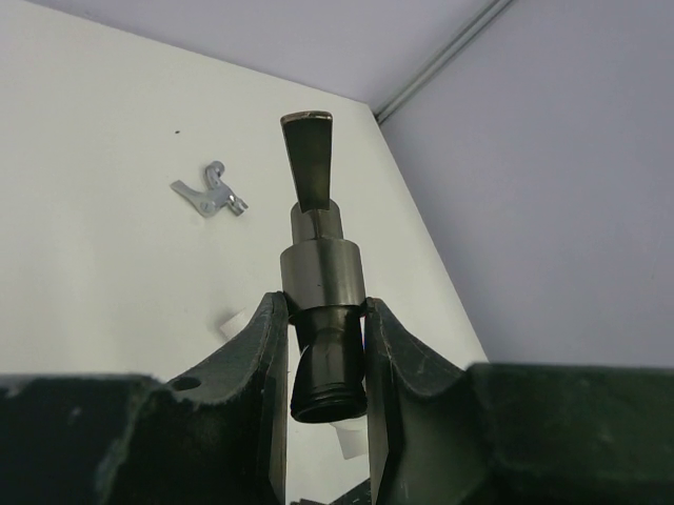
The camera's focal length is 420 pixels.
Guess how far the spot at pixel (46, 163) is from the lens. In m, please. A rough figure will do. Answer: Close to 0.44 metres.
Guess how far the spot at pixel (640, 337) is from the lens. In m, please. A rough figure will do. Answer: Close to 0.69 metres.
Guess how far the spot at pixel (254, 308) is from the lens. In m, please. A rough figure will do. Answer: Close to 0.53 metres.
Guess how far the spot at pixel (239, 289) is from the lens. In m, please. A rough figure will do. Answer: Close to 0.53 metres.
Guess how far the spot at pixel (303, 160) is from the lens. In m, please. A rough figure will do. Answer: Close to 0.13 metres.
